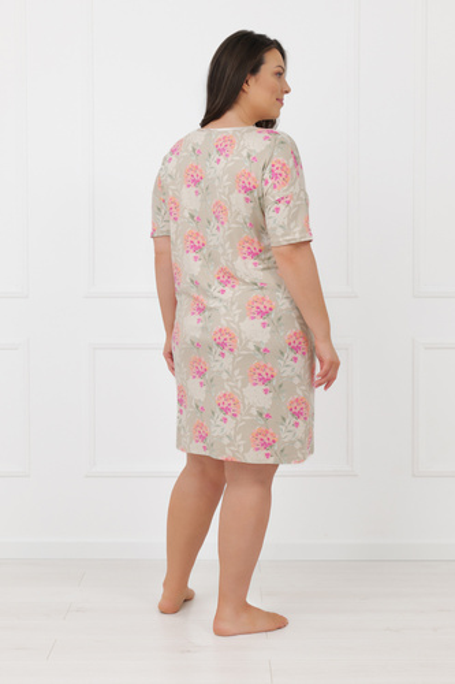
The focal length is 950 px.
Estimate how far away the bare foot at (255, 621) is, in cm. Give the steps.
Edges: (213, 625), (286, 618)
Real size ≈ 21.4 cm
Size in pixels = sqrt((286 - 213)^2 + (625 - 618)^2) = 73 px
Distance = focal length * real size / size in pixels = 950 * 21.4 / 73 = 278.5 cm
